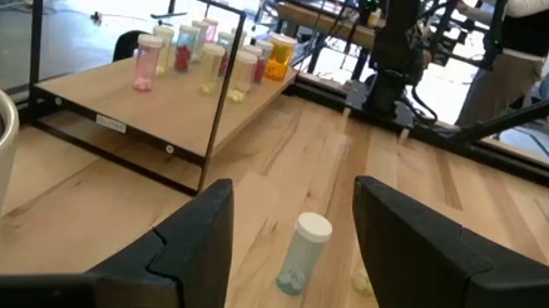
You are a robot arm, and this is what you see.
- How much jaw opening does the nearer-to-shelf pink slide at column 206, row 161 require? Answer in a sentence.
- No nearer-to-shelf pink slide in view, so I can't say.
- bluish bottle visible? Yes or no?
- yes
